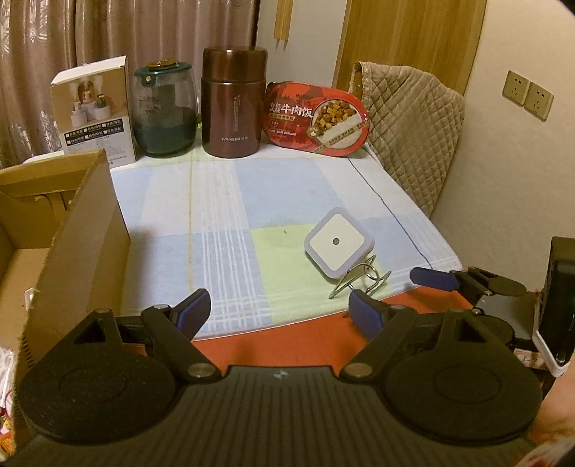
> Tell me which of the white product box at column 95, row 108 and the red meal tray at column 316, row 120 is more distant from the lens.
the red meal tray
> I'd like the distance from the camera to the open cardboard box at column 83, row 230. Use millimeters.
165 mm
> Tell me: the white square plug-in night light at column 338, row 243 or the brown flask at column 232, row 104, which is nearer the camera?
the white square plug-in night light
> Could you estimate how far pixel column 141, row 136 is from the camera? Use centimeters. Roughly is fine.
40 cm
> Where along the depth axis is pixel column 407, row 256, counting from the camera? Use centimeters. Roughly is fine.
33 cm
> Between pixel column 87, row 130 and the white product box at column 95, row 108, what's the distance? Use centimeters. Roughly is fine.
4 cm
